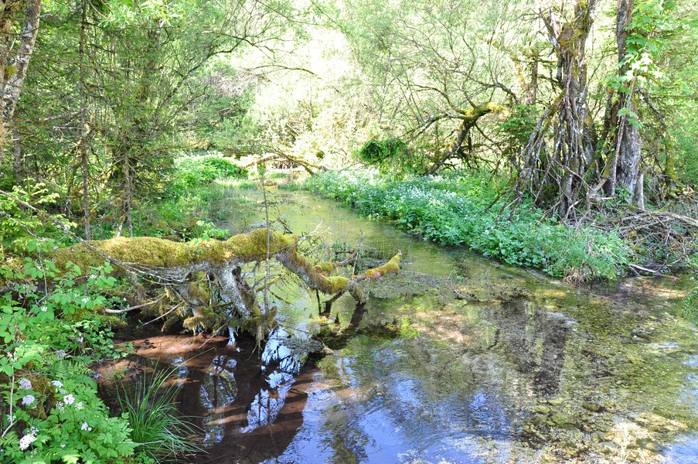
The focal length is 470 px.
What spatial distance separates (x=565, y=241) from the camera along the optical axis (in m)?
9.58

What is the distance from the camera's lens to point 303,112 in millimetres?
26594

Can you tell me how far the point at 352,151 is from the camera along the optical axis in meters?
20.9

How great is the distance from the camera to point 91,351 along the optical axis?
534cm

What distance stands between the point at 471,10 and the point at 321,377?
42.3 feet

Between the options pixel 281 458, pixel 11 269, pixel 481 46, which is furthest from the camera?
pixel 481 46

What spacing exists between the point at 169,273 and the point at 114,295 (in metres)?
1.33

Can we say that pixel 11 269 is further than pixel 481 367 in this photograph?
No

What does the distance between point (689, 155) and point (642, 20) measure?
5813 mm

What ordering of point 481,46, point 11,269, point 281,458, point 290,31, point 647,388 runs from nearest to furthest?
1. point 11,269
2. point 281,458
3. point 647,388
4. point 290,31
5. point 481,46

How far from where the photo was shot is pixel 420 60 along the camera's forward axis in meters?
14.8

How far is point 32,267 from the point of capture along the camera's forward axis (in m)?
3.25

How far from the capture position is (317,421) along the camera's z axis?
15.1 ft

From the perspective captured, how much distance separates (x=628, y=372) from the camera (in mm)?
5480

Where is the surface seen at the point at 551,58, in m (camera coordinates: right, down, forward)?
(6.54, -5.60, 15.09)

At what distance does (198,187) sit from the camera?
1617cm

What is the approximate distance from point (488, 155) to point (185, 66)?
11.5 metres

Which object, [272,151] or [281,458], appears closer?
[281,458]

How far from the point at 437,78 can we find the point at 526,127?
4.11 meters

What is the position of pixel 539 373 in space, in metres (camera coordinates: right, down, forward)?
(2.23, 1.66, 5.49)

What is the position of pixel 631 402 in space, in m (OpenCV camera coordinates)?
(2.92, 1.76, 4.84)

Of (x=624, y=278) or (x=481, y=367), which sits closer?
(x=481, y=367)

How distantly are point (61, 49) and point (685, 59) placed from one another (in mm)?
13910
